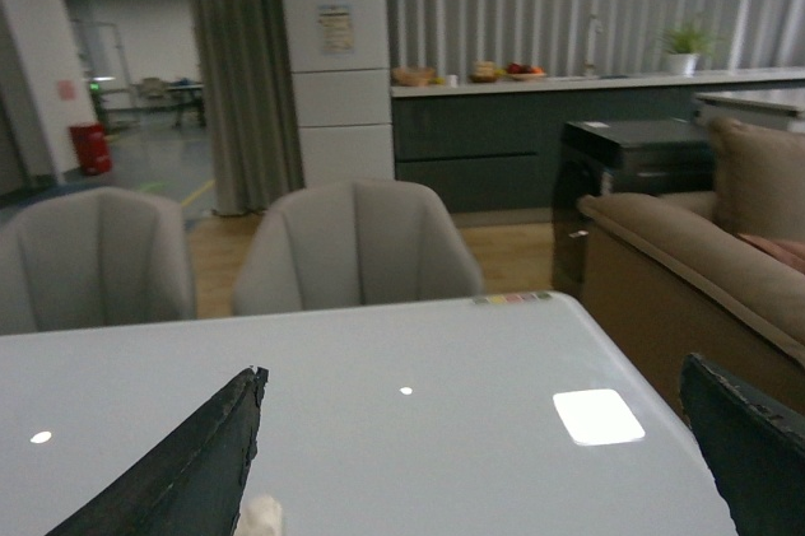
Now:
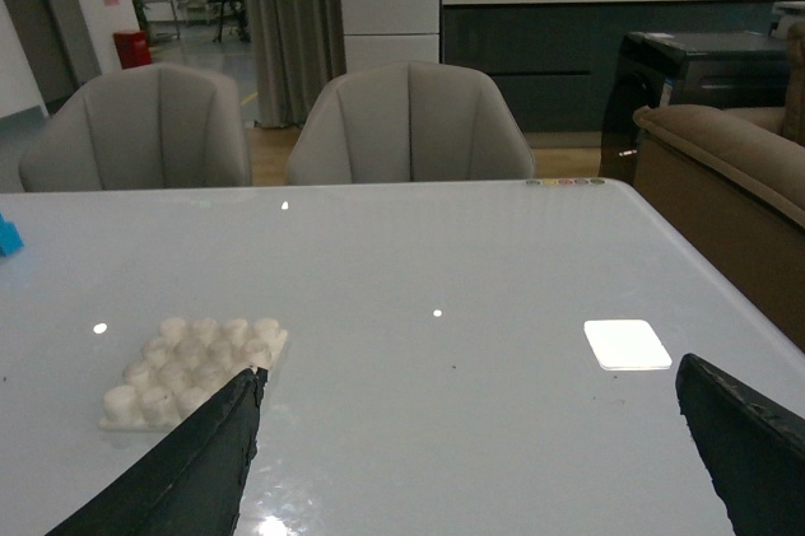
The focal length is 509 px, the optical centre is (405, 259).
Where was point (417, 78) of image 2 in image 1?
[362, 195]
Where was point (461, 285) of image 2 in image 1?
[407, 432]
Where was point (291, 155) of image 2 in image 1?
[236, 279]
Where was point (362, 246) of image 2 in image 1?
[307, 386]
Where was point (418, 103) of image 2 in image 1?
[364, 220]
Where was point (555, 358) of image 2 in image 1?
[503, 524]
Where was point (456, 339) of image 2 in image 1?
[401, 505]
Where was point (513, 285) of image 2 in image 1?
[461, 429]
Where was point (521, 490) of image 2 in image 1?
out of view
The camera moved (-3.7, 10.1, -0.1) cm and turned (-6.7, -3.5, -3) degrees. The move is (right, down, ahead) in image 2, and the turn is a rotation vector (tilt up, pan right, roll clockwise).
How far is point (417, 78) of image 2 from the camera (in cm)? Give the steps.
In image 1: (362, 195)
Lens distortion: small
Corrected for the turn = (362, 195) rotated by (6.7, 3.5, 3) degrees = (398, 132)
Shift in y = 132 - 78 = 54 px
Pixels from centre = 132 - 259 = -127 px
Depth = (focal length * move down - pixels from centre * move ahead) / shift = (509 * 10.1 - (-127) * (-0.1)) / 54 = (5140.9 - 12.7) / 54 = 5128.2 / 54 = 95.0 cm
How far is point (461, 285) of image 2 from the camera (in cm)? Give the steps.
In image 1: (407, 432)
Lens distortion: small
Corrected for the turn = (407, 432) rotated by (6.7, 3.5, 3) degrees = (430, 369)
Shift in y = 369 - 285 = 84 px
Pixels from centre = 369 - 259 = 110 px
Depth = (focal length * move down - pixels from centre * move ahead) / shift = (509 * 10.1 - 110 * (-0.1)) / 84 = (5140.9 - (-11)) / 84 = 5151.9 / 84 = 61.3 cm
